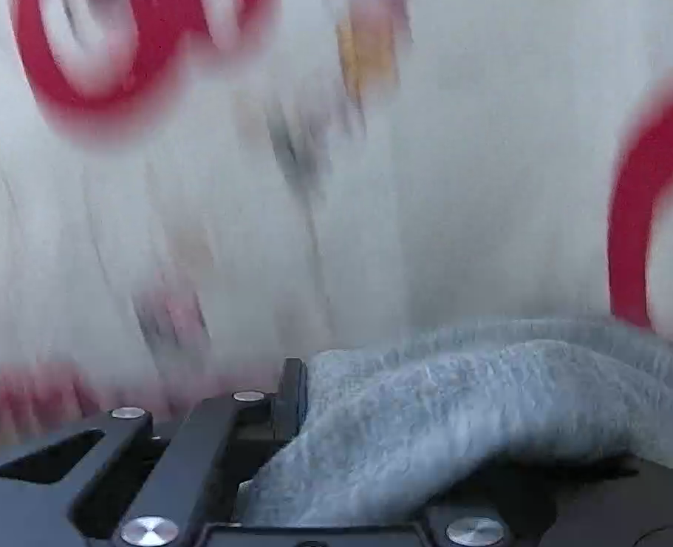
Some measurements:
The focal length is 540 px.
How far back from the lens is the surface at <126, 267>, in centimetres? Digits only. 42.7
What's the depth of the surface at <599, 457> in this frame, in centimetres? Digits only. 7.1
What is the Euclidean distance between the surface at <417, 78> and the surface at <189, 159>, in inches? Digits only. 6.7
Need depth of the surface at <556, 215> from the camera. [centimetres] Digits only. 34.5
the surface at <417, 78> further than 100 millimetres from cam Yes.
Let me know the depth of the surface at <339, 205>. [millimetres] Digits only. 371
